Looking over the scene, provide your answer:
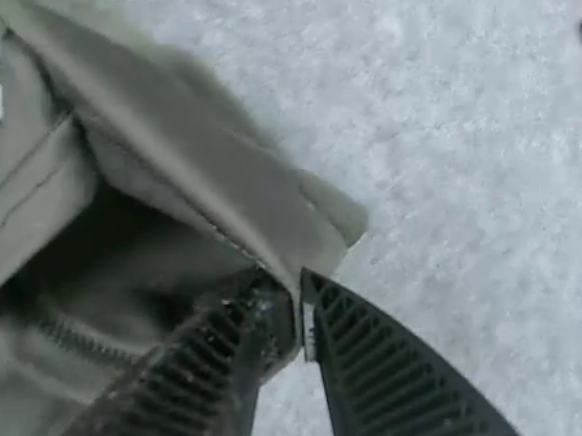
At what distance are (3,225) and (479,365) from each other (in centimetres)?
26.3

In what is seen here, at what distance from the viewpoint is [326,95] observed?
287mm

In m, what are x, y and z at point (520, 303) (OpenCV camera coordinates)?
(0.136, 0.051, 0.345)

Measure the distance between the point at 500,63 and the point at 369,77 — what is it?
0.081 meters

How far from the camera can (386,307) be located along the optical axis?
1.023 ft

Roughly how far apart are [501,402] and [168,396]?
12.04 inches

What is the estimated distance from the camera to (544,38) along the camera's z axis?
0.325m

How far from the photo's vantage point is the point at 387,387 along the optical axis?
3.81 inches

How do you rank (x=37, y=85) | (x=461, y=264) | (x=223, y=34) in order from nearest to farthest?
1. (x=37, y=85)
2. (x=223, y=34)
3. (x=461, y=264)

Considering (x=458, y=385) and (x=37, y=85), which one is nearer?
(x=458, y=385)

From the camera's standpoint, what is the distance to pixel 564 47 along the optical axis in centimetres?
33.0

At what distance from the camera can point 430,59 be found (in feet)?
0.994

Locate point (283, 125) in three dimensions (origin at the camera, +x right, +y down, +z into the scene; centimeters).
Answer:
(-0.4, -4.4, 28.1)

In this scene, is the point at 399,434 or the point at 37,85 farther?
the point at 37,85

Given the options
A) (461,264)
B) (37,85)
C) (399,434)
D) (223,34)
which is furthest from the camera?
(461,264)

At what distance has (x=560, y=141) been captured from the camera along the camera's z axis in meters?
0.337

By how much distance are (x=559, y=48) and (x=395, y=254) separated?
0.154m

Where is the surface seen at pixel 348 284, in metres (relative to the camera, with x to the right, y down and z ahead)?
(0.029, 0.034, 0.302)

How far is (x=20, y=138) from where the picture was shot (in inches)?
7.35

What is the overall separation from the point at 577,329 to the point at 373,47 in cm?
22.2

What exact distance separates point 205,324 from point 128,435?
0.096 feet

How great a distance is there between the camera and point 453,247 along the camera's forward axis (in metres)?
0.323

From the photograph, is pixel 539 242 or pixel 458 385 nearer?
pixel 458 385
